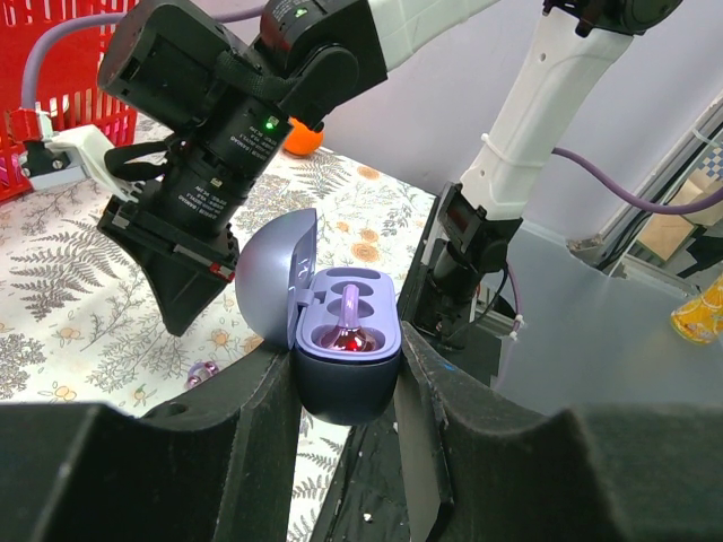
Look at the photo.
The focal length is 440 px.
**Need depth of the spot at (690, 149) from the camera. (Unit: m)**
I'd say 0.64 m.

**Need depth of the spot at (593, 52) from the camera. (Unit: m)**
I'd say 0.35 m.

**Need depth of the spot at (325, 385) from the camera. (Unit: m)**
I'd say 0.10 m.

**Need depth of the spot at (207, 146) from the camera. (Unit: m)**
I'd say 0.29 m.

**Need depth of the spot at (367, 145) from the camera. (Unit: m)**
I'd say 0.81 m.

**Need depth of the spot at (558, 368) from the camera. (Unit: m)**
I'd say 0.55 m.

